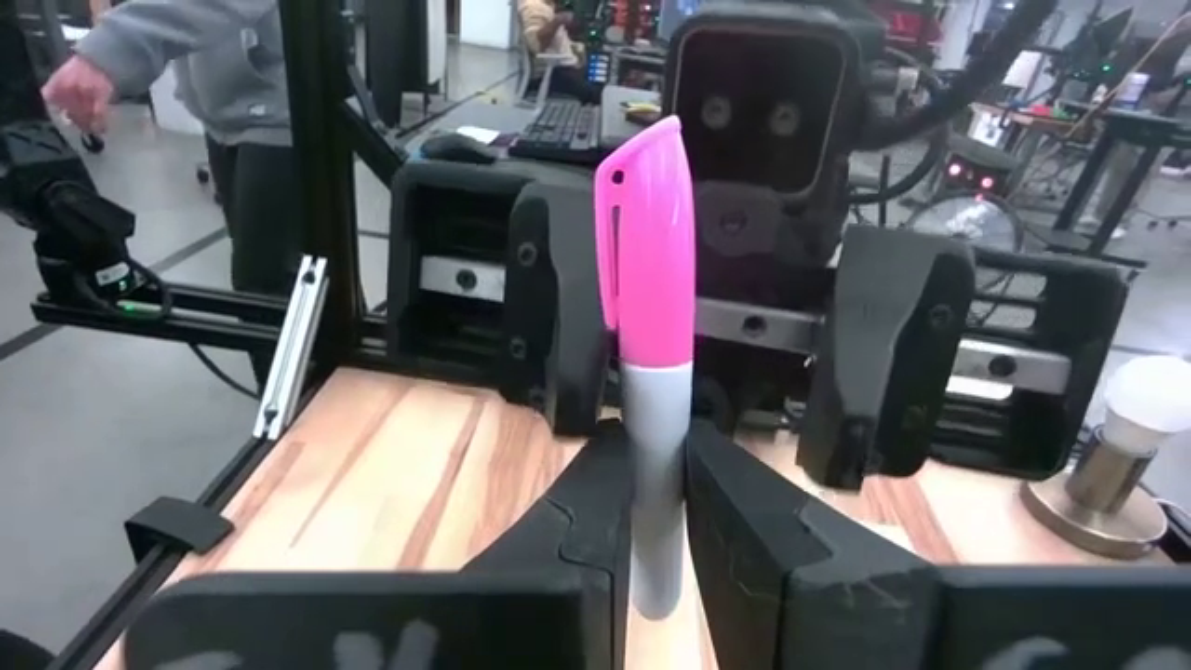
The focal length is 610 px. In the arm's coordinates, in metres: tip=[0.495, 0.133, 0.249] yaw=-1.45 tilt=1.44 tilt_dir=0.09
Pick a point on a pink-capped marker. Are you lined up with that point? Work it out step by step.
Pink-capped marker: pixel (648, 280)
Spot straight below the gripper: (657, 441)
Offset right in the picture ≈ -0.009 m
Offset up in the picture ≈ -0.001 m
Picture right, in the arm's axes = (cos(yaw), sin(yaw)) = (cos(-1.45), sin(-1.45)) = (0.121, -0.993)
Picture up, in the arm's axes = (-sin(yaw), cos(yaw)) = (0.993, 0.121)
Move = offset right × picture right + offset up × picture up = -0.009 × (0.121, -0.993) + (-0.001) × (0.993, 0.121) = (-0.002, 0.009) m
Target = tip + move = (0.495, 0.133) + (-0.002, 0.009) = (0.493, 0.142) m
Distance to move = √((-0.002)² + 0.009²) = 0.009 m
Lined up (within 0.02 m)? 0.009 < 0.02, so yes
